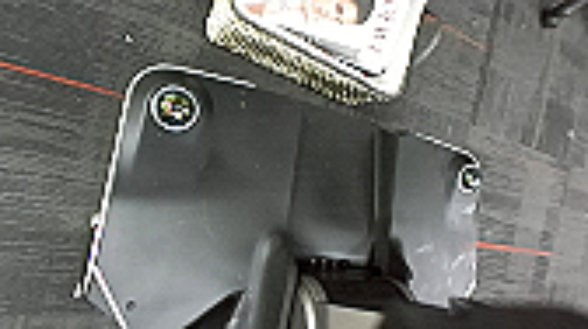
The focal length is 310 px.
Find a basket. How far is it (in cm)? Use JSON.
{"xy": [313, 50], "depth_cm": 56.1}
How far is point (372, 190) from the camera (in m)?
0.556
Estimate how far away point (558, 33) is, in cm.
114.7
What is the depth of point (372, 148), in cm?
57.2
